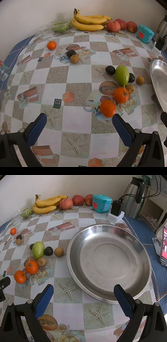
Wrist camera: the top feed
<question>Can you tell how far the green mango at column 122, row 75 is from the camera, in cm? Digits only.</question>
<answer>16.9</answer>
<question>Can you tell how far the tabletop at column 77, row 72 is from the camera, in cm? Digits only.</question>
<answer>22.1</answer>
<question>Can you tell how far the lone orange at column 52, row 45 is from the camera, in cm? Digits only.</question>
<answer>26.4</answer>
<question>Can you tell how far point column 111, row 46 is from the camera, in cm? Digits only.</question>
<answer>26.7</answer>
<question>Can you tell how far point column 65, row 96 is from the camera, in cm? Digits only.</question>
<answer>19.0</answer>
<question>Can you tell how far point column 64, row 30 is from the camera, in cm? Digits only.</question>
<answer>34.7</answer>
